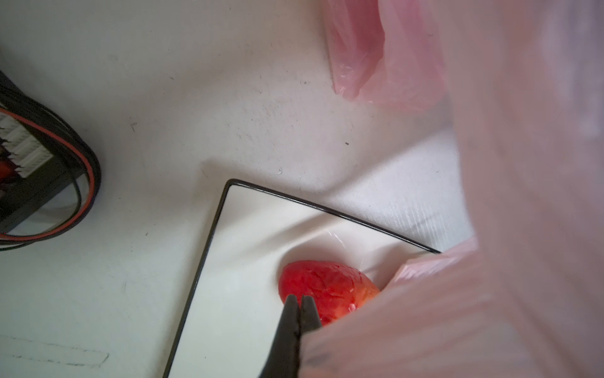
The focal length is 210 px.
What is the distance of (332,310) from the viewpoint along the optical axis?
139 mm

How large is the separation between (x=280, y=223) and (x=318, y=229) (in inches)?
1.24

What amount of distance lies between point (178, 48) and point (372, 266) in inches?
8.55

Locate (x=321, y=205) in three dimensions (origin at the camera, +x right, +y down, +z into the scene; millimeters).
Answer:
(15, 12, 165)

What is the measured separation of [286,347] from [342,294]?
85 mm

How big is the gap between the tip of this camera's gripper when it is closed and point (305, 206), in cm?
7.6

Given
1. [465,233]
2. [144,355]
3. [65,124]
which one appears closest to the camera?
[65,124]

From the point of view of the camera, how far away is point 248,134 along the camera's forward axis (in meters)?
0.162

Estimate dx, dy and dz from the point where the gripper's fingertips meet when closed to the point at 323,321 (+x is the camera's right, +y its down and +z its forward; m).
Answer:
(0.015, 0.031, 0.044)

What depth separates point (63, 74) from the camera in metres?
0.136

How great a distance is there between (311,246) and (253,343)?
86 millimetres

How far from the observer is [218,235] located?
14.9 centimetres

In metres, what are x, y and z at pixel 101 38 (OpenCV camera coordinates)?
(-0.132, -0.092, 0.139)

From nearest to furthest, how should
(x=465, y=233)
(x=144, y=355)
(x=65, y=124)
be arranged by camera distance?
(x=65, y=124), (x=144, y=355), (x=465, y=233)

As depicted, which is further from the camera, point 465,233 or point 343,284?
point 465,233

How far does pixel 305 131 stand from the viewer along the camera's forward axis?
170mm

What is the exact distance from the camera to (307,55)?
167 mm

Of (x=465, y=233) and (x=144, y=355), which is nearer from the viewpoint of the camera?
(x=144, y=355)

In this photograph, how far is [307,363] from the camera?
6.1 cm

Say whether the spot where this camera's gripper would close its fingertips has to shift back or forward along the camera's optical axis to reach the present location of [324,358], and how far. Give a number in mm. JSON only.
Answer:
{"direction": "back", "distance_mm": 32}

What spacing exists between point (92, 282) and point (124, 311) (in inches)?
1.15

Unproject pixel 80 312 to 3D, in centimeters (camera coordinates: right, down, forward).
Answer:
(-15.6, 8.1, 14.9)

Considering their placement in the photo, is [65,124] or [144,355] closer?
[65,124]

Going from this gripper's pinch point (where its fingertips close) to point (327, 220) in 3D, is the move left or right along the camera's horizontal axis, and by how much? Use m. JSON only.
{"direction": "right", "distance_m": 0.021}

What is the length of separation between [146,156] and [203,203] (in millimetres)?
49

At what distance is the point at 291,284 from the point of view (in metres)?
0.150

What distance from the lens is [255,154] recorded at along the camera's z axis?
164 millimetres
